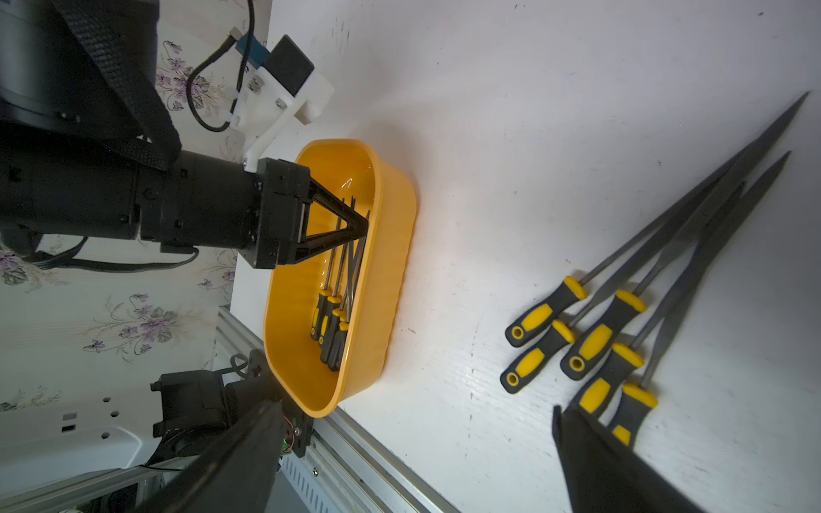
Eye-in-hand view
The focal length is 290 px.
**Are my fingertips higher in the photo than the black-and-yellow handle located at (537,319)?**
No.

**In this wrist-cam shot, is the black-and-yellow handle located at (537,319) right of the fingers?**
Yes.

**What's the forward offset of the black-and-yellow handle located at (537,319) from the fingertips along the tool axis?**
About 0.097 meters, forward only.

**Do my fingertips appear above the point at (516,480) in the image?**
Yes.

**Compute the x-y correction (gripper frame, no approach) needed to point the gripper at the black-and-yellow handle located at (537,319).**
It's 0.085 meters to the right and 0.038 meters down in the gripper's frame.

